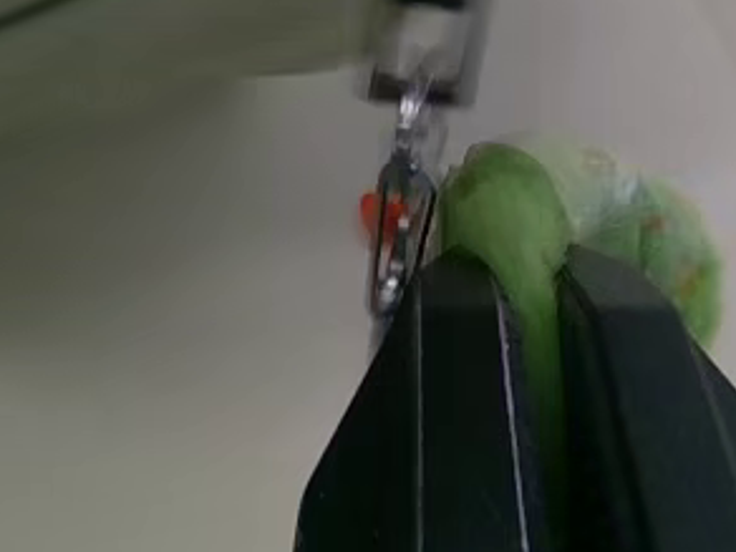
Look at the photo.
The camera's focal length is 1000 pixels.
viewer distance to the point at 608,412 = 7 centimeters
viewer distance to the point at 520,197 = 9 centimeters
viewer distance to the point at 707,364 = 7 centimeters
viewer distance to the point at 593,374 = 7 centimeters
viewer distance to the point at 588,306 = 8 centimeters
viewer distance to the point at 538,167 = 9 centimeters
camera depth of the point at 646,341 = 7 centimeters
